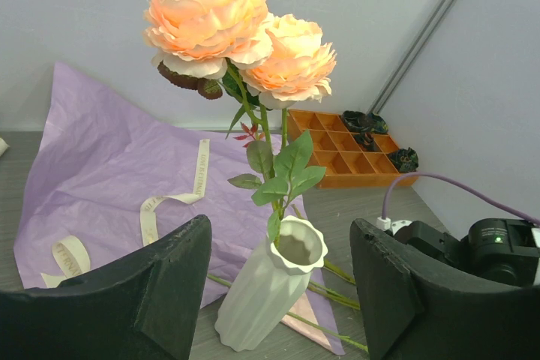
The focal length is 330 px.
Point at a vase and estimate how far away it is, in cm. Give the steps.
Pixel: (269, 285)
Edge pixels: (243, 266), (294, 303)
Span in the image = √((294 - 243)² + (303 - 266)²) = 63 px
Actual span ≈ 7.3 cm
Depth = focal length × actual span / span in the image = 330 × 7.3 / 63 = 38.2 cm
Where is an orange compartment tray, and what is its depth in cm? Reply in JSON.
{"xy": [376, 174], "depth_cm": 85.2}
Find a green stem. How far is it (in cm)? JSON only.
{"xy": [217, 279], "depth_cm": 52.0}
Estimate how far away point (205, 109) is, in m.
0.793
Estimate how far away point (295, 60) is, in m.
0.204
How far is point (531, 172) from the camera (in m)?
0.723
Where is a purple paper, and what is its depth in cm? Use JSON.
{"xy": [115, 159], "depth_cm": 63.3}
